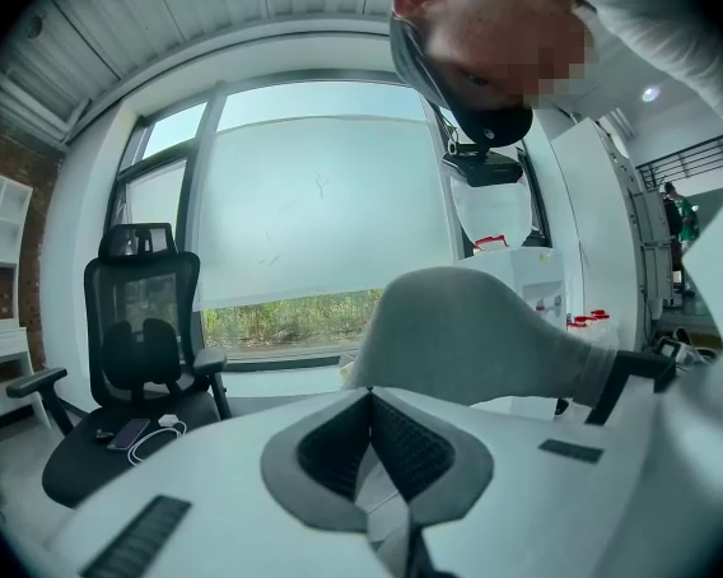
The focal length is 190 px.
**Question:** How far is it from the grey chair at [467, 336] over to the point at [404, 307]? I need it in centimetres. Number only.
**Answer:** 12.6

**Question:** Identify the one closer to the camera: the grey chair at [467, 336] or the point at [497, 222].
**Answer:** grey chair at [467, 336]

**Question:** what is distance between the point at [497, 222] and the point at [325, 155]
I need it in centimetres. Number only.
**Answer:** 105.5

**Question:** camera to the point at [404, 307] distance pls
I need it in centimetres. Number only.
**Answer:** 30.2

